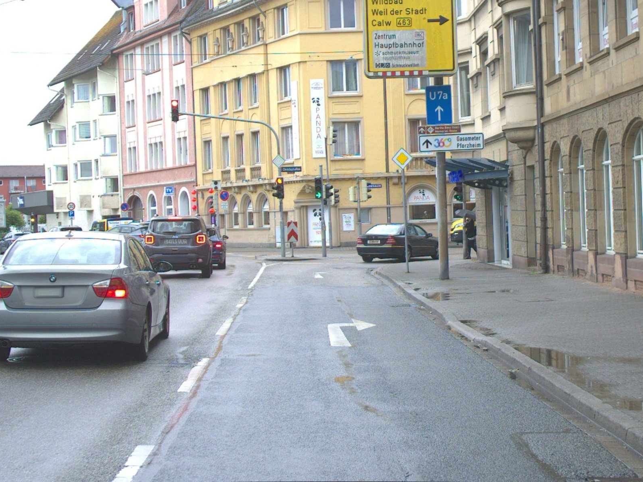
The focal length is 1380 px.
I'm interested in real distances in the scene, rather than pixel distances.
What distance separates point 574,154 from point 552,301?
8.49 meters

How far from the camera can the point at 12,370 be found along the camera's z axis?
14.2m

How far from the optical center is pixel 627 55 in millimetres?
24221

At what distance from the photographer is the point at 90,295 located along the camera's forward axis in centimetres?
1383

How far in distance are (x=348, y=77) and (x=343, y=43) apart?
1.76 metres

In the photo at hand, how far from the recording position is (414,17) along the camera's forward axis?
30799 millimetres

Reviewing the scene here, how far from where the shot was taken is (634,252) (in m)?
24.3

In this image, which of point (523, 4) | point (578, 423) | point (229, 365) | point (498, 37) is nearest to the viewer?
point (578, 423)

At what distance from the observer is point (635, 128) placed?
23830 mm

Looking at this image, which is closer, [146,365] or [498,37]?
[146,365]

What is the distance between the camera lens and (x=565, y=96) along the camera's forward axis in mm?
30175

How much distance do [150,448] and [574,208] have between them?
2254 cm

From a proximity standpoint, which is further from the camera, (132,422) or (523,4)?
(523,4)

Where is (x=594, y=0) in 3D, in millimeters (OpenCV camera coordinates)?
(5642, -4935, 28365)

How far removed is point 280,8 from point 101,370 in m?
63.1

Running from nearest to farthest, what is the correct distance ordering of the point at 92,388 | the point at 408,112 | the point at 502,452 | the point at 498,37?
the point at 502,452 < the point at 92,388 < the point at 498,37 < the point at 408,112

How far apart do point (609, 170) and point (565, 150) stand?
4444mm

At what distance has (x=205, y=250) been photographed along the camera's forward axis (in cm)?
3566

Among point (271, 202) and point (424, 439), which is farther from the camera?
point (271, 202)

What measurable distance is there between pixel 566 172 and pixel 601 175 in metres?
4.05

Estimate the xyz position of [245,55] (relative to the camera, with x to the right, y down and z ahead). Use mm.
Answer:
(-4405, -10680, 79875)

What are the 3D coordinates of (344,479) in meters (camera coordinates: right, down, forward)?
(0.13, 1.40, 8.10)

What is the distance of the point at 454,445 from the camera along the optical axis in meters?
9.35
